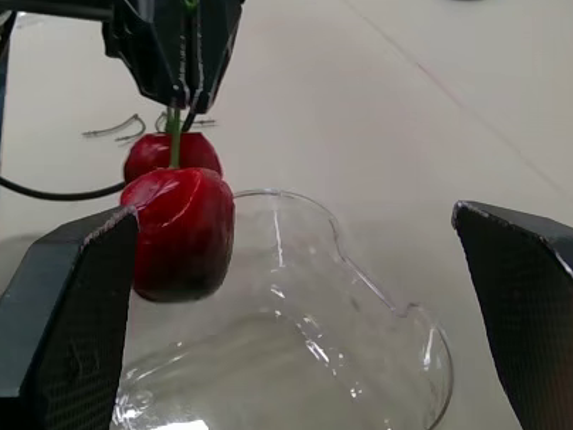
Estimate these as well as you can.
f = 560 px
Prompt: how far behind pixel [67, 302], depth-wise, is the green stem at [175, 135]? Give it in cm. Format: JSON
Response: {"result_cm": 6.8}

Prompt: I need to know: is pixel [512, 327] over 10 cm from the camera? Format: JSON
Response: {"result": false}

Prompt: Depth estimate for pixel [145, 375], please. Give it in cm. Format: JSON
Response: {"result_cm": 29.9}

Prompt: How far apart, point to point, are the green stem at [175, 135] and pixel [209, 346]? Give it in cm. Format: JSON
Response: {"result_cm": 20.1}

Prompt: Given pixel [175, 24] and pixel [209, 346], return the one farther from the camera. Format: JSON
Response: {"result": "pixel [209, 346]"}

Prompt: For this image, determine the depth of pixel [189, 138]. Give it in cm. Format: JSON
Response: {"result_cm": 14.1}

